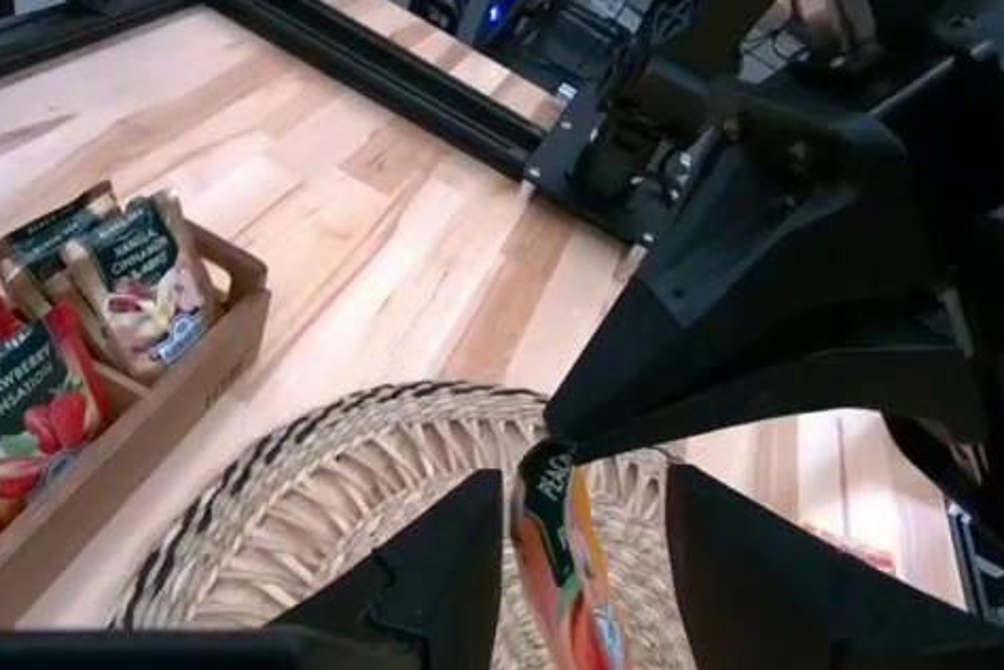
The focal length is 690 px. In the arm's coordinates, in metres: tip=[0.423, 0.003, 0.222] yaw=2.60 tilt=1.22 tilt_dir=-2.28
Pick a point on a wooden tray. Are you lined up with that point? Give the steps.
Wooden tray: at (11, 565)
Where the gripper would land if lowered vertically: (536, 567)
Error right in the picture ~ -0.120 m
Error up in the picture ~ 0.057 m
Picture right, in the arm's axes = (cos(yaw), sin(yaw)) = (cos(2.60), sin(2.60)) = (-0.857, 0.516)
Picture up, in the arm's axes = (-sin(yaw), cos(yaw)) = (-0.516, -0.857)
Move = error right * picture right + error up * picture up = -0.120 * (-0.857, 0.516) + 0.057 * (-0.516, -0.857) = (0.073, -0.111) m
New position = tip + move = (0.423, 0.003) + (0.073, -0.111) = (0.496, -0.108) m
Length of the move = sqrt(0.073**2 + (-0.111)**2) = 0.133 m
Lined up (within 0.02 m)? 0.133 >= 0.02, so no
